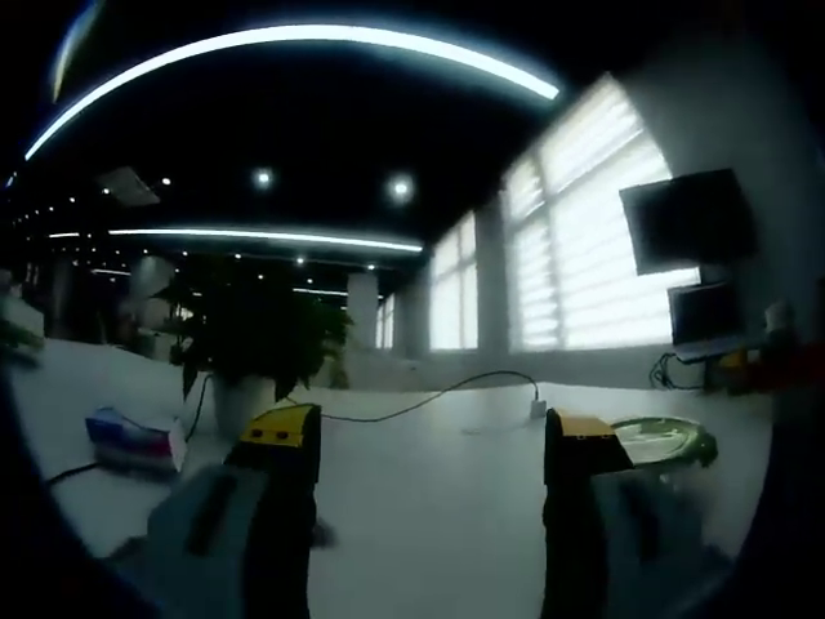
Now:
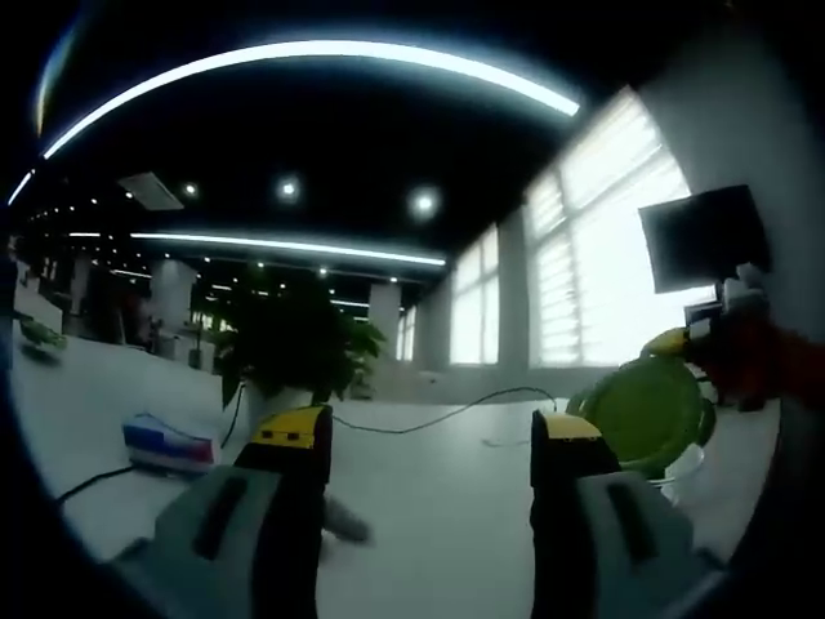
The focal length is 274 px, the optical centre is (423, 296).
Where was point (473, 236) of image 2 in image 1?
[451, 222]
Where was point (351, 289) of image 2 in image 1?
[328, 278]
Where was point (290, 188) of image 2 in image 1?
[265, 177]
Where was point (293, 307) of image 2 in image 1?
[256, 290]
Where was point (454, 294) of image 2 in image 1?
[432, 281]
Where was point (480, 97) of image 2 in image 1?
[458, 82]
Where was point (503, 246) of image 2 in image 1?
[481, 232]
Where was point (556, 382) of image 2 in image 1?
[536, 366]
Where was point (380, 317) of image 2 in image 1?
[359, 306]
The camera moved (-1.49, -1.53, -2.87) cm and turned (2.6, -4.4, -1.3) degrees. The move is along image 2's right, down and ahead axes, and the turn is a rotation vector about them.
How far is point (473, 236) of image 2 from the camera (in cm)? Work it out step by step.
Match in image 1: (451, 222)
Lens distortion: small
With the camera's turn undone = (451, 222) rotated by (-2.6, 4.4, 1.3) degrees = (474, 235)
Shift in x = 474 - 473 = 1 px, too small to triangulate
Depth by eye ≈ 393.8 cm
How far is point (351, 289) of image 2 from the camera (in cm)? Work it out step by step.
Match in image 1: (328, 278)
Lens distortion: small
With the camera's turn undone = (328, 278) rotated by (-2.6, 4.4, 1.3) degrees = (351, 289)
Shift in x = 351 - 351 = 0 px, too small to triangulate
Depth by eye ≈ 535.9 cm
